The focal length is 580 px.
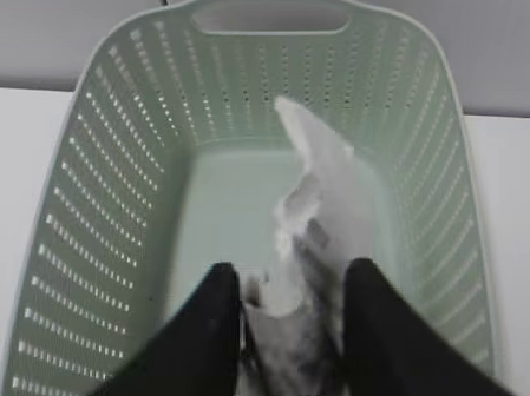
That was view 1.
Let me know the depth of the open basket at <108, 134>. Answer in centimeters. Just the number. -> 24.8
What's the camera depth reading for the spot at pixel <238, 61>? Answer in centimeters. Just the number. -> 26.8
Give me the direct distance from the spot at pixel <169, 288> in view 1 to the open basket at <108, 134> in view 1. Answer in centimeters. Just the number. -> 7.7
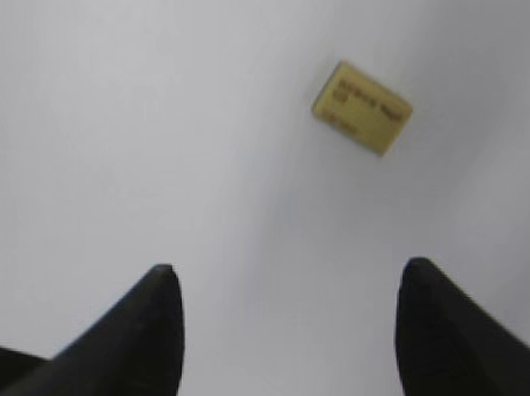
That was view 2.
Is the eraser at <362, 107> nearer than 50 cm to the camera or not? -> Yep
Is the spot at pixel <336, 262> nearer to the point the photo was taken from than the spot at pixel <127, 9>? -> Nope
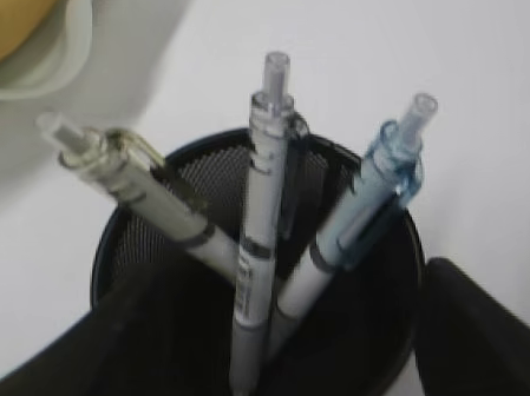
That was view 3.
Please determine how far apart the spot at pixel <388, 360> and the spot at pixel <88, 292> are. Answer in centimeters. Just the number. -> 14.6
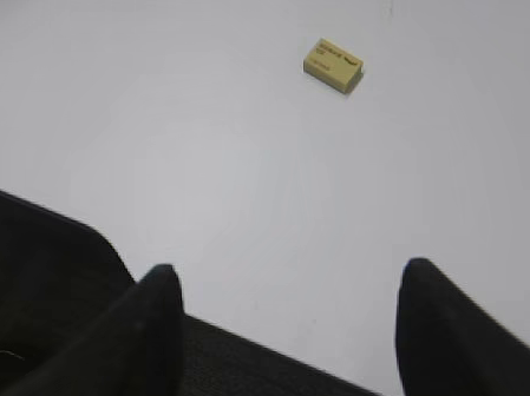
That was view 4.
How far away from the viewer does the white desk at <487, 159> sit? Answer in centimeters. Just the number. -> 34.2
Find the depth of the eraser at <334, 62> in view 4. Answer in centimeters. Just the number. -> 35.6
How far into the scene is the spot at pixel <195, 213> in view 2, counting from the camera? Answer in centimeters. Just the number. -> 23.8
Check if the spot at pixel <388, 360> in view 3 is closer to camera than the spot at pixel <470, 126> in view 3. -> Yep
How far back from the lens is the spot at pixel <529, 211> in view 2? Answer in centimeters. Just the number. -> 23.4
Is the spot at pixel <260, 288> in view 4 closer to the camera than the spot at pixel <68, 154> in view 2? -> Nope
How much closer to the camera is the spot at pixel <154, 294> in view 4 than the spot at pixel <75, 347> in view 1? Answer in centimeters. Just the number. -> 11.9
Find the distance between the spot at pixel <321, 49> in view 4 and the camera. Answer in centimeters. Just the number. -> 35.9
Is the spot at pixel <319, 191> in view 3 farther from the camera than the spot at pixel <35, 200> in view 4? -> Nope
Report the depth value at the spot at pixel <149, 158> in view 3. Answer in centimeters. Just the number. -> 14.9
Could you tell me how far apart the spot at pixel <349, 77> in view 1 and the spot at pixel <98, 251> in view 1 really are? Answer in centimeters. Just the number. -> 13.6
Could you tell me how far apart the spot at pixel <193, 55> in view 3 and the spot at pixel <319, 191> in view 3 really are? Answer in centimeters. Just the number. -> 13.5
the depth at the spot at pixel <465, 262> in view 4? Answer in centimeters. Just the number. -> 32.0
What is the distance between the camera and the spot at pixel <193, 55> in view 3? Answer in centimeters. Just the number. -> 27.7
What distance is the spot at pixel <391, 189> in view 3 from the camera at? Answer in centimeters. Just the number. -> 13.4
